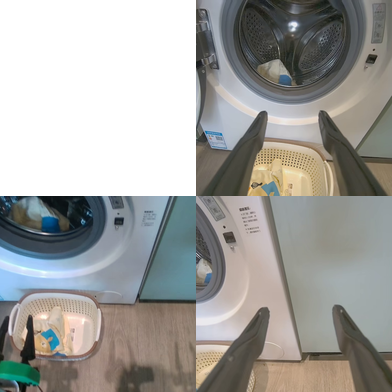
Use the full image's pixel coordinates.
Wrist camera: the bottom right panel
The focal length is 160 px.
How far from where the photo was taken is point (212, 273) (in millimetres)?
411

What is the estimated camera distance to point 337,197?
256 millimetres

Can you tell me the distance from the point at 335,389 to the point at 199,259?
2.347 feet

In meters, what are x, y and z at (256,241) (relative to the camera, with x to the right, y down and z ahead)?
(-0.077, -0.110, 0.323)

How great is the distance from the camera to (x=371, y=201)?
9.91 inches

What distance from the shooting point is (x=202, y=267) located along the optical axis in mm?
604

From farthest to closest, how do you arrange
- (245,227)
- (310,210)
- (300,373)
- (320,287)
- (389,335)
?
(300,373) > (389,335) > (320,287) > (245,227) > (310,210)

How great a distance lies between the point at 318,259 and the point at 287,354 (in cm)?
39.0

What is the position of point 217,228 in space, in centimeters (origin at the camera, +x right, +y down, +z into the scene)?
(-16.7, -14.4, 33.8)

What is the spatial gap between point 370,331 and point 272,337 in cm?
30.6

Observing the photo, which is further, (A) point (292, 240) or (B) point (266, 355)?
(B) point (266, 355)

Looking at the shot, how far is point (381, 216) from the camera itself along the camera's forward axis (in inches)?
10.38

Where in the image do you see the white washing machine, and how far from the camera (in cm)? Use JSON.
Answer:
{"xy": [248, 297], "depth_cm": 42.0}

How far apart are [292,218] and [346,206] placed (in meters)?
0.10

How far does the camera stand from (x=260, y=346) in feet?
0.29

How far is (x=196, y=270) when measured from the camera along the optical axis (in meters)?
0.63

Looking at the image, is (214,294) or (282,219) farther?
(214,294)

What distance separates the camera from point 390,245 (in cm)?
29.2
